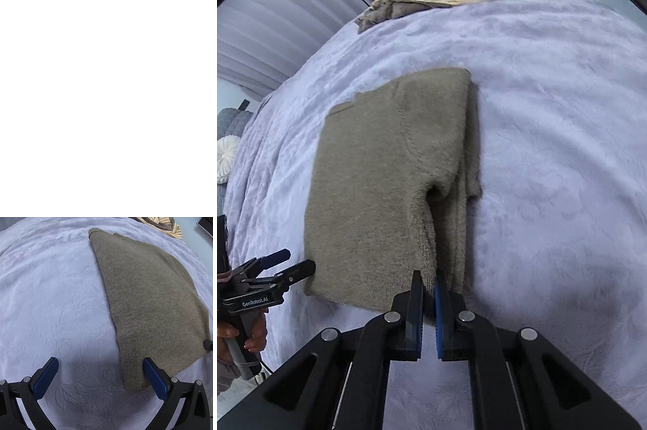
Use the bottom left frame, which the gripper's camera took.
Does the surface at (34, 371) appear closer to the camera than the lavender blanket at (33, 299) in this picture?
Yep

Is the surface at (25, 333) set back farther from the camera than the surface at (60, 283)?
Nope

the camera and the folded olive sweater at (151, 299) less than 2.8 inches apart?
Nope

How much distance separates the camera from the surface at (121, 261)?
Measured from the camera, the surface at (121, 261) is 5.5 inches away.

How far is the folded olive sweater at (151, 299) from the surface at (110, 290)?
Straight-line distance, the folded olive sweater at (151, 299) to the surface at (110, 290): 2.3 inches.

